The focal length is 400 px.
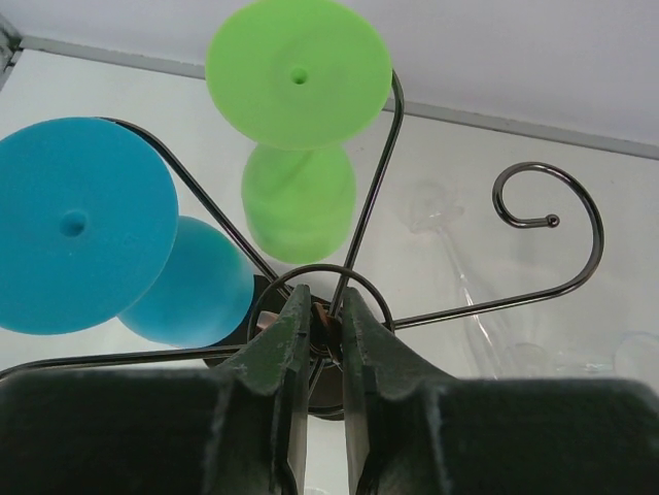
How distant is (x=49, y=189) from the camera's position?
0.146 metres

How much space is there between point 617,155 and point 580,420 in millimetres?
698

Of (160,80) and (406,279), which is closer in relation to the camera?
(406,279)

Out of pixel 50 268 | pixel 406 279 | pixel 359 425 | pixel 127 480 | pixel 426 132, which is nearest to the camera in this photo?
pixel 127 480

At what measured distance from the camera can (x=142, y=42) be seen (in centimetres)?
58.7

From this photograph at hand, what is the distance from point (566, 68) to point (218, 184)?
0.466m

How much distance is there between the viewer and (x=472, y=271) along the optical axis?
511mm

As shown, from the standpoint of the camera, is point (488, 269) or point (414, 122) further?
point (414, 122)

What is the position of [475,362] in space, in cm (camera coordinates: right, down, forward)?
(16.8, 13.6, 47.3)

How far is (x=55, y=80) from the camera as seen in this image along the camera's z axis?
57.4cm

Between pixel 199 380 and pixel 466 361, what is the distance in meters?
0.487

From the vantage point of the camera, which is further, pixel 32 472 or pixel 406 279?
pixel 406 279

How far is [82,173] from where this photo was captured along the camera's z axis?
0.479 feet

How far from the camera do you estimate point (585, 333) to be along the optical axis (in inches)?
19.40

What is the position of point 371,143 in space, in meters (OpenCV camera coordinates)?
(0.054, -0.146, 0.567)

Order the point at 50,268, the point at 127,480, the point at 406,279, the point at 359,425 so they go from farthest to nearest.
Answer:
the point at 406,279, the point at 50,268, the point at 359,425, the point at 127,480

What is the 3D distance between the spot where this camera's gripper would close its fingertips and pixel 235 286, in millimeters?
104

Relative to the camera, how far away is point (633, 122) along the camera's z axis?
22.03 inches

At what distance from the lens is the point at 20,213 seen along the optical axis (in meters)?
0.146

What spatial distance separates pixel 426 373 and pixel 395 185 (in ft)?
1.604

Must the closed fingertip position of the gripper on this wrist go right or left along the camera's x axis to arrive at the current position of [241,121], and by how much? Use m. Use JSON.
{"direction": "left", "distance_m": 0.038}

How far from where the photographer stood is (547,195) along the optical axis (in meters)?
0.555

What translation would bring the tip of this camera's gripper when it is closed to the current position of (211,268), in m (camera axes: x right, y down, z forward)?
(-0.064, -0.005, 0.070)

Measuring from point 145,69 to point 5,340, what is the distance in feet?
1.334

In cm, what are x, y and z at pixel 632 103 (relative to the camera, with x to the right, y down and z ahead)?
(40.0, -19.1, 53.1)

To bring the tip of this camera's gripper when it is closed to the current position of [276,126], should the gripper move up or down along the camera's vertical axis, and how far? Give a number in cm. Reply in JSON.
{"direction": "up", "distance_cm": 7.0}

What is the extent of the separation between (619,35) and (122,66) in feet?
2.140
